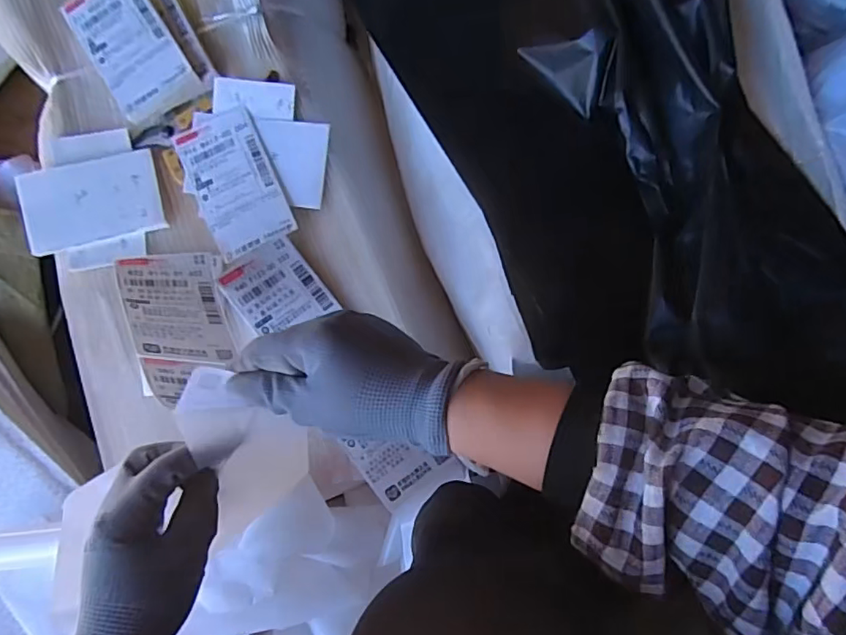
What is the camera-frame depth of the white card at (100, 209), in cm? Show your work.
Edge pixels: (22, 217), (159, 186)
Actual size parallel to the image plane ≈ 13.5 cm
Apparent size = √((159 - 22)² + (217 - 186)²) = 140 px
Focal length ≈ 550 px
Depth = focal length · actual size / apparent size = 550 · 13.5 / 140 = 53.0 cm
